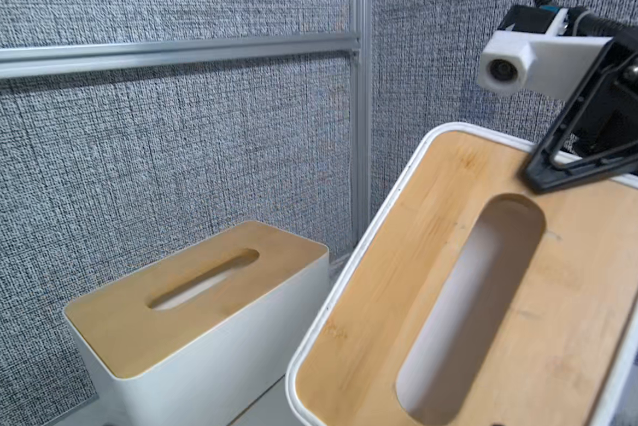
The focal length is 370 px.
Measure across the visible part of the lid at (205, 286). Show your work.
Real span ≈ 20.1 cm
Edges: (89, 345), (304, 238)
Apparent span = √((304 − 89)² + (345 − 238)²) = 240 px
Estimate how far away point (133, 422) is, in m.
0.244
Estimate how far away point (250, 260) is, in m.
0.354
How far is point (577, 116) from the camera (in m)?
0.191
